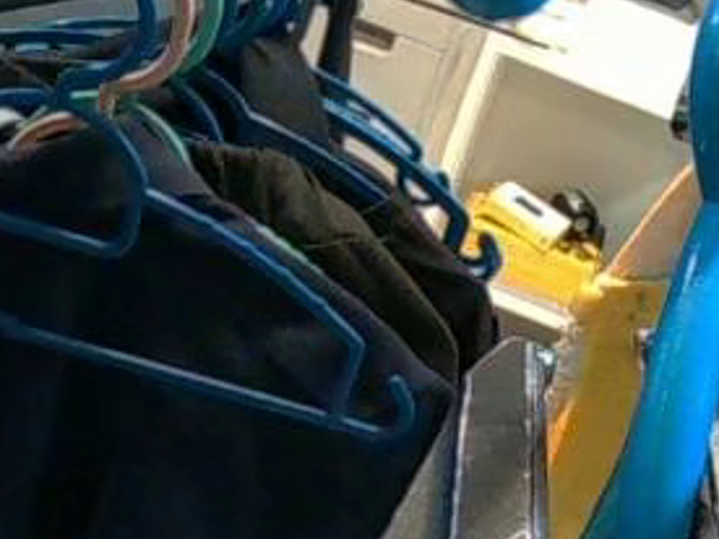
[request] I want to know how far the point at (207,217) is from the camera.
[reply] about 43.4 cm
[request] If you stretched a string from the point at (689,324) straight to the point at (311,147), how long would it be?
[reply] about 47.4 cm
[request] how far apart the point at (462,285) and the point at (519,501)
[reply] about 47.9 cm
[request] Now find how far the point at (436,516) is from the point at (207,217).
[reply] about 36.4 cm
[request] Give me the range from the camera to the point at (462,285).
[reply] about 55.3 cm
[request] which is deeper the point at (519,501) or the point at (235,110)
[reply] the point at (235,110)
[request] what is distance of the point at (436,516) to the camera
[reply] about 7.8 cm
